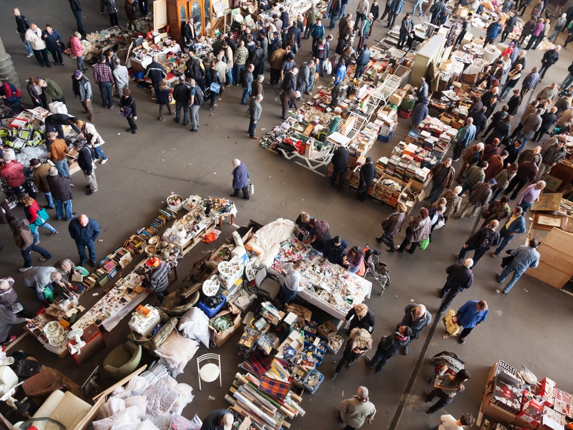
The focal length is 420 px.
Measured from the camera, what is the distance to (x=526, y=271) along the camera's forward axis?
11.0 m

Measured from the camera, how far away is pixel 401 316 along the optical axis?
9708mm

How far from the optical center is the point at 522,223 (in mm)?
10463

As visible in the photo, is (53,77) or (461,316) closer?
(461,316)

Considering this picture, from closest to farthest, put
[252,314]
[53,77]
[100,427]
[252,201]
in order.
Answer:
1. [100,427]
2. [252,314]
3. [252,201]
4. [53,77]

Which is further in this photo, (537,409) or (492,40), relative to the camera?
(492,40)

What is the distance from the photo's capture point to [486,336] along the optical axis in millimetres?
9540

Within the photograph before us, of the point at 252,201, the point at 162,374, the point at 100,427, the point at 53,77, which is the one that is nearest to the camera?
the point at 100,427

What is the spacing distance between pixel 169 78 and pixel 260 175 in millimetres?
5310

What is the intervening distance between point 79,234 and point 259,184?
508 centimetres

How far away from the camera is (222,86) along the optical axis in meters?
15.2

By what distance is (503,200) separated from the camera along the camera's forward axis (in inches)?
430

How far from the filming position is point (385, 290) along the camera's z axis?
1017 cm

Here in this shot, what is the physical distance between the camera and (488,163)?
1204 cm

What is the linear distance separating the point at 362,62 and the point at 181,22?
7.01 metres

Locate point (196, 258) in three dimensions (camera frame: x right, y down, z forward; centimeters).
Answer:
(-218, 106, 1023)

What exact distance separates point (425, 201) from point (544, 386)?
5908mm

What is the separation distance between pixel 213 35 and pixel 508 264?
46.0ft

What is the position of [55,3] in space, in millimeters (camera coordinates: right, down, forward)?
(-9942, -9114, 18353)

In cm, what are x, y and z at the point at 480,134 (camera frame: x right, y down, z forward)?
(710, -295, 1522)

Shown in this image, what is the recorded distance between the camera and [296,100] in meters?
15.5

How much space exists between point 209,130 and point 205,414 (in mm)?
8869

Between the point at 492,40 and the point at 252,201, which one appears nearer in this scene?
the point at 252,201
